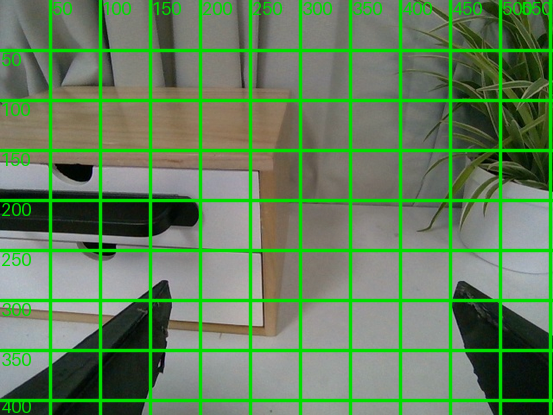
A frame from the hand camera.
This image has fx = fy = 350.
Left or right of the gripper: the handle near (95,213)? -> left
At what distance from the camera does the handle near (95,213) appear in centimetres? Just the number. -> 27.4
